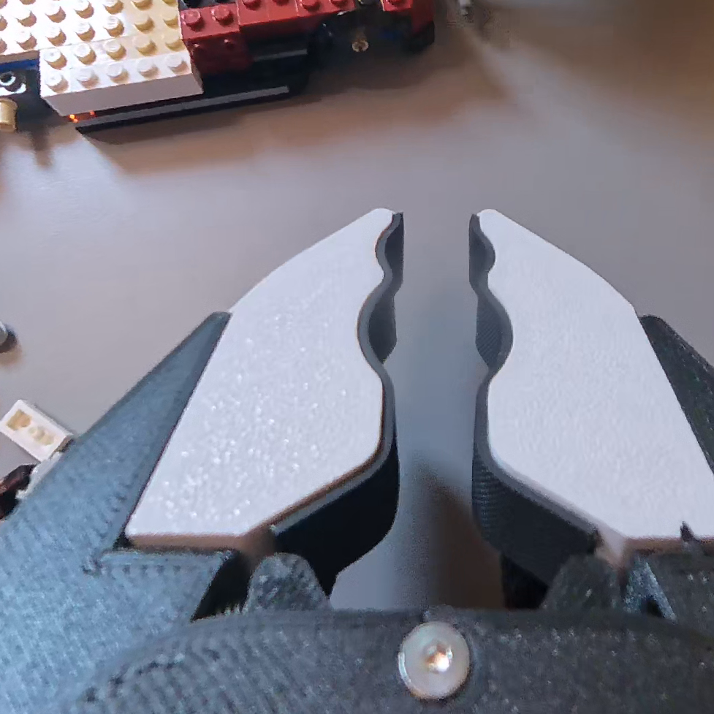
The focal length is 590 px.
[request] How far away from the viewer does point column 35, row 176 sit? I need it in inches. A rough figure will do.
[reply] 7 in
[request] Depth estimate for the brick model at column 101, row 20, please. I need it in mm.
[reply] 167 mm
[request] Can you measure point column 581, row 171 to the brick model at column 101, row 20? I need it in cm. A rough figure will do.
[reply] 15 cm
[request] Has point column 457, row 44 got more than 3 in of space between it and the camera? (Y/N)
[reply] Y
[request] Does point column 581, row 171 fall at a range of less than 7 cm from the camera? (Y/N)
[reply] N
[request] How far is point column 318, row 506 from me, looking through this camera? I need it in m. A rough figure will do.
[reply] 0.07 m
